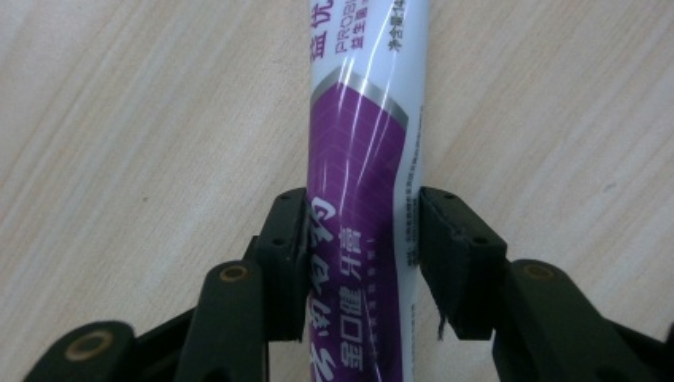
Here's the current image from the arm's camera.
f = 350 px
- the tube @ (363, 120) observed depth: 7.5 centimeters.
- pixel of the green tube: Not found.
